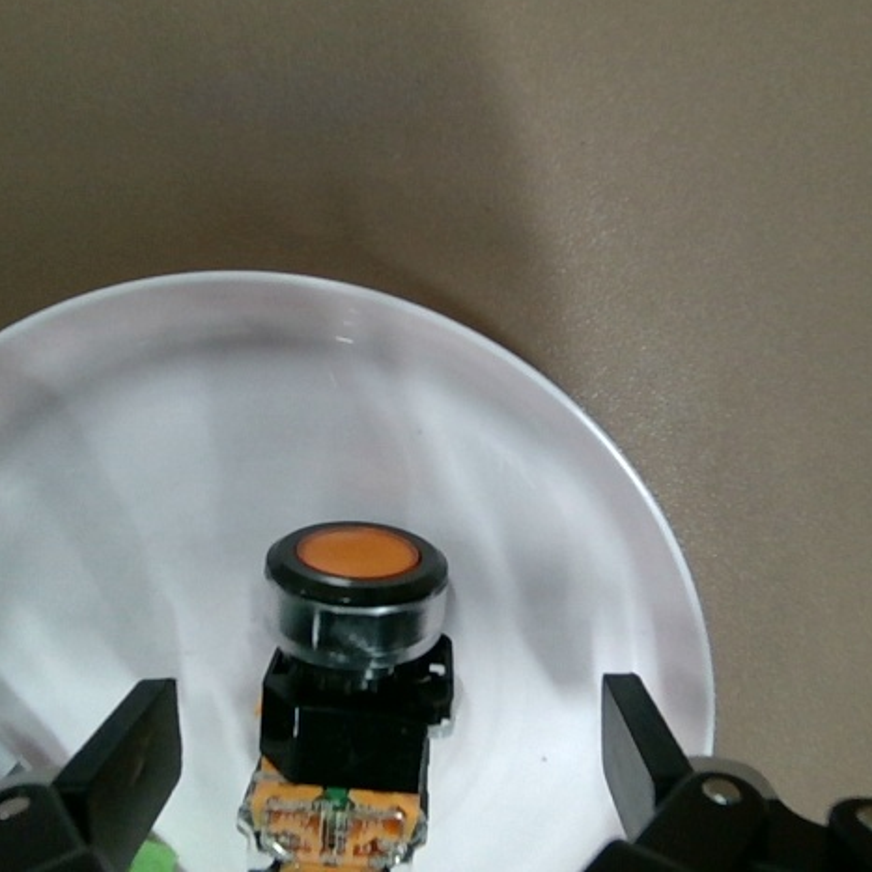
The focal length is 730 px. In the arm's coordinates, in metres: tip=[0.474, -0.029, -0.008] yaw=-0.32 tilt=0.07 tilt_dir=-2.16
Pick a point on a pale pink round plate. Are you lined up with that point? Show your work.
Pale pink round plate: pixel (583, 462)
Going straight down, the gripper lands at: (389, 689)
Offset right in the image ≈ 0.040 m
Offset up in the image ≈ 0.055 m
Image right, in the arm's axes = (cos(yaw), sin(yaw)) = (cos(-0.32), sin(-0.32)) = (0.949, -0.315)
Image up, in the arm's axes = (-sin(yaw), cos(yaw)) = (0.315, 0.949)
Move = offset right · image right + offset up · image up = 0.040 · (0.949, -0.315) + 0.055 · (0.315, 0.949) = (0.055, 0.040) m
Goal = tip + move = (0.474, -0.029) + (0.055, 0.040) = (0.529, 0.011) m
Length of the move = √(0.055² + 0.040²) = 0.068 m
Lined up (within 0.02 m)? 0.068 ≥ 0.02, so no
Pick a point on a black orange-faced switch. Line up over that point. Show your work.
Black orange-faced switch: pixel (355, 620)
Going straight down, the gripper lands at: (389, 689)
Offset right in the image ≈ -0.003 m
Offset up in the image ≈ 0.031 m
Image right, in the arm's axes = (cos(yaw), sin(yaw)) = (cos(-0.32), sin(-0.32)) = (0.949, -0.315)
Image up, in the arm's axes = (-sin(yaw), cos(yaw)) = (0.315, 0.949)
Move = offset right · image right + offset up · image up = -0.003 · (0.949, -0.315) + 0.031 · (0.315, 0.949) = (0.007, 0.030) m
Goal = tip + move = (0.474, -0.029) + (0.007, 0.030) = (0.481, 0.001) m
Length of the move = √(0.007² + 0.030²) = 0.031 m
Lined up before moving (within 0.02 m)? 0.031 ≥ 0.02, so no
